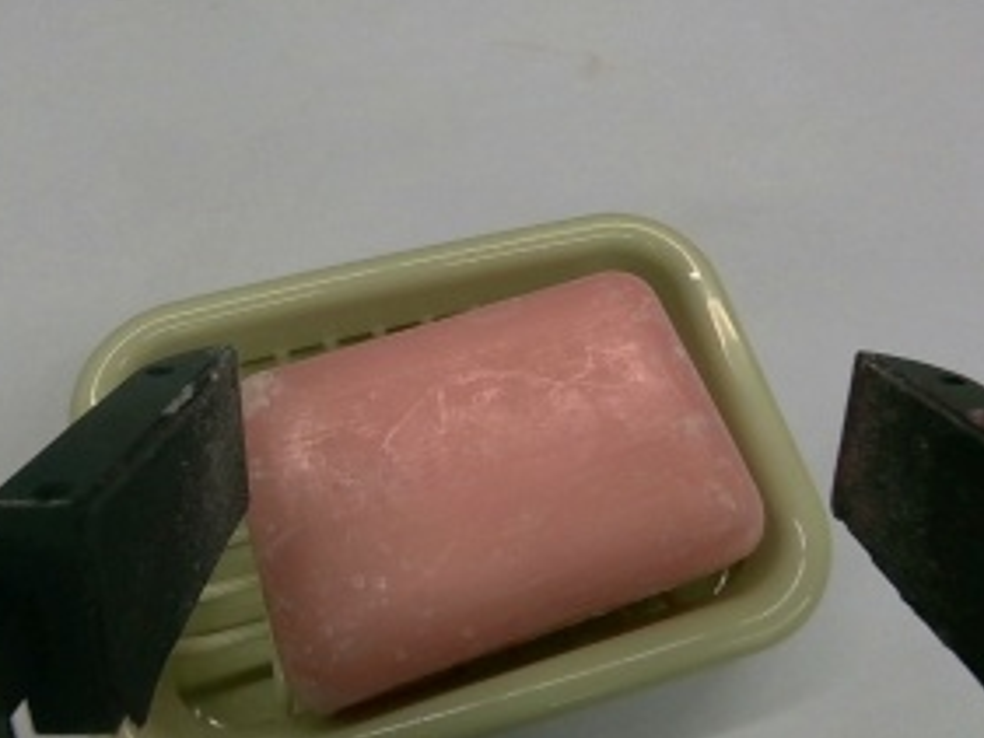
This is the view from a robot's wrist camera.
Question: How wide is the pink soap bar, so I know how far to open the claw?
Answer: Around 5.1 cm

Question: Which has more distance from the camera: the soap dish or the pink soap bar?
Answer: The soap dish

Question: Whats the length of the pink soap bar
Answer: Around 7.5 cm

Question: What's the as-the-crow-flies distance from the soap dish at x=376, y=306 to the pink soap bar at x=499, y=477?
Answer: Around 4.9 cm

